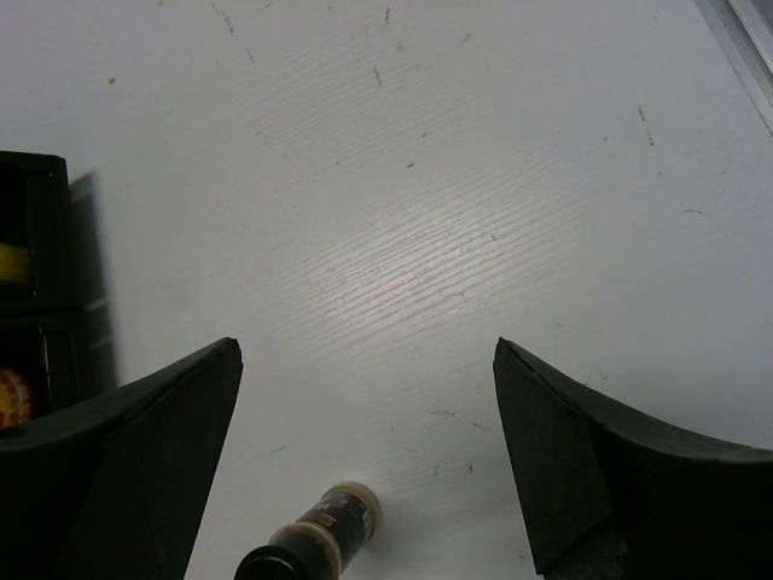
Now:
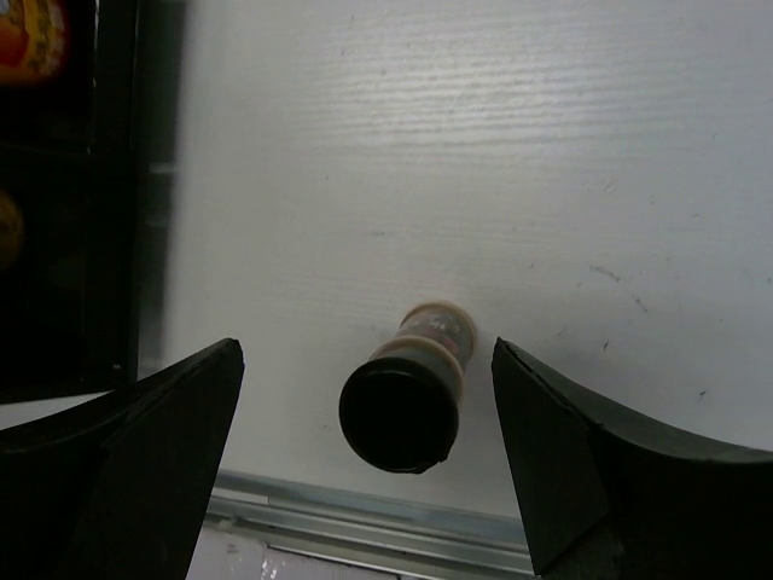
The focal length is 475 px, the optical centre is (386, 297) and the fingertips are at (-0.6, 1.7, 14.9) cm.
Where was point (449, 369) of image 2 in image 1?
[321, 553]
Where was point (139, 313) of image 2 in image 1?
out of view
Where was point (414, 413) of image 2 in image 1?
out of view
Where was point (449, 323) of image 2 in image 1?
[337, 500]
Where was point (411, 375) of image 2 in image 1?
[286, 563]
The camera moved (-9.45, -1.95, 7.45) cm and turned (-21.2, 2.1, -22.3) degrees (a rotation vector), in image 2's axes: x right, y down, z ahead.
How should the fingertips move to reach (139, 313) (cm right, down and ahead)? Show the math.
In image 1: out of view, so can't triangulate
Depth by eye: about 27.3 cm
Right of the camera: about -14.4 cm
Down from the camera: about 1.0 cm
Offset = (right, down, depth) - fingertips = (-14.4, 1.0, 27.3) - (-0.6, 1.7, 14.9) = (-13.8, -0.7, 12.4) cm
Between the fingers? no
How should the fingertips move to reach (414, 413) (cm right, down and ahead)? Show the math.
In image 1: out of view, so can't triangulate
Depth by eye: about 15.2 cm
Right of the camera = (x - centre x) * depth / focal length = (414 - 386) * 15.2 / 475 = 0.9 cm
Down from the camera = (y - centre y) * depth / focal length = (413 - 297) * 15.2 / 475 = 3.7 cm
Offset = (right, down, depth) - fingertips = (0.9, 3.7, 15.2) - (-0.6, 1.7, 14.9) = (1.5, 2.0, 0.3) cm
Between the fingers? maybe
